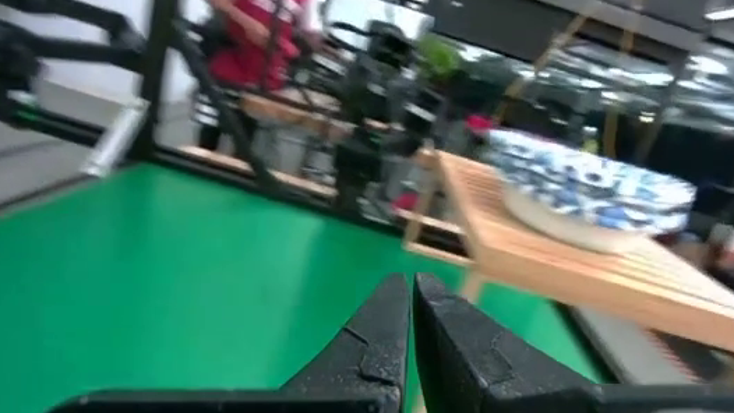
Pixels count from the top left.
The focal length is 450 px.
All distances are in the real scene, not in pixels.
What's the straight distance from the point at (148, 112) over to the point at (412, 122)?
approx. 39.1 centimeters
Tell me the distance from the camera to the point at (237, 313).
approx. 44.2 centimeters
Distance, the point at (313, 240) to the point at (472, 18)?
approx. 187.3 centimeters
i need the depth for the point at (148, 112)
approx. 67.5 centimeters
I'm trying to tell which is farther from the camera, the point at (472, 18) or the point at (412, 122).
the point at (472, 18)
Could you estimate how far the point at (313, 240) is from the camera?
approx. 66.0 centimeters
When you look at this photo, can you tell me which of the two, the point at (124, 250) or the point at (603, 122), is positioned farther away from the camera that took it?
the point at (603, 122)
Compute the norm of the vector from the point at (124, 250) to the point at (603, 122).
approx. 220.9 centimeters
